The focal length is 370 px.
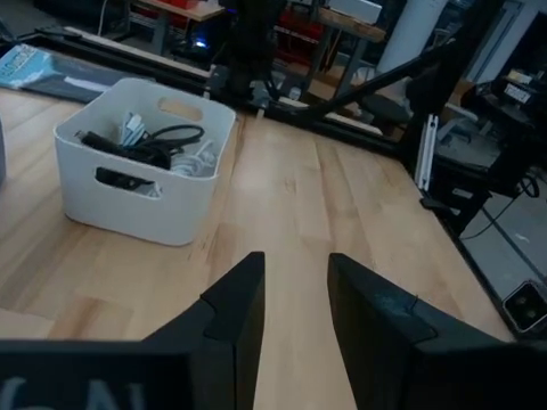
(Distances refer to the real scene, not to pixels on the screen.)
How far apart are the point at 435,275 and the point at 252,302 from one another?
1.391ft

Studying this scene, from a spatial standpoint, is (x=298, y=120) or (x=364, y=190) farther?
(x=298, y=120)

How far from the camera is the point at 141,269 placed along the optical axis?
0.993 feet

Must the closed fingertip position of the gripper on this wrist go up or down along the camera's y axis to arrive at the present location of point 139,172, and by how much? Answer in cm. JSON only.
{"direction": "up", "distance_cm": 4.5}

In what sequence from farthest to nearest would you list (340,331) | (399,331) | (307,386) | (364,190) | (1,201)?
(364,190) > (1,201) > (307,386) > (340,331) > (399,331)

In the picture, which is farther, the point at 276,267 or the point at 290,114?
the point at 290,114

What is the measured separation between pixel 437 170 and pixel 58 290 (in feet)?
2.274

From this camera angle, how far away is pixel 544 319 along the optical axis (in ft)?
1.200

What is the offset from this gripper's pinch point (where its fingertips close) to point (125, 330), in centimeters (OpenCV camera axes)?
(-11.0, 6.7, 14.2)

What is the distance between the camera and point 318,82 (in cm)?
287.9

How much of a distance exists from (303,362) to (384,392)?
228mm

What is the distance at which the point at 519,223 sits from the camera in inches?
106.91

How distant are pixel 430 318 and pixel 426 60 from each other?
2.283ft

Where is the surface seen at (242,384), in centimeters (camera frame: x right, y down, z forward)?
(-0.6, 3.3, 6.8)

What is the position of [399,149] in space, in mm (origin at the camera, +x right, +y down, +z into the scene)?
(252, -111, 744)

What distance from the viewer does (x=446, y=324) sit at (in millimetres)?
65

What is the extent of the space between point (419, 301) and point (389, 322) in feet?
0.042

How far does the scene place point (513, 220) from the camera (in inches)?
107.23

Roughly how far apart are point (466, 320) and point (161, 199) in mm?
333

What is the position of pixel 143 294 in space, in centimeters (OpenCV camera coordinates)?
(-10.1, 6.9, 28.3)

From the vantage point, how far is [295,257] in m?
0.382

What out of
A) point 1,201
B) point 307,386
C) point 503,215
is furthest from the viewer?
point 503,215

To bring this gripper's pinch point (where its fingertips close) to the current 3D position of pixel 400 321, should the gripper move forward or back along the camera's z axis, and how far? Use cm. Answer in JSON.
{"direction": "back", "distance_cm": 4.4}

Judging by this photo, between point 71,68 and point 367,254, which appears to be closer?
point 367,254

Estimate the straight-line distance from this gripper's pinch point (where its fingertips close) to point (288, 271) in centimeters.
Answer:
25.6

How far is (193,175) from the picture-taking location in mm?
386

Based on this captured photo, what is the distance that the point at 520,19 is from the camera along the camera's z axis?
11.534ft
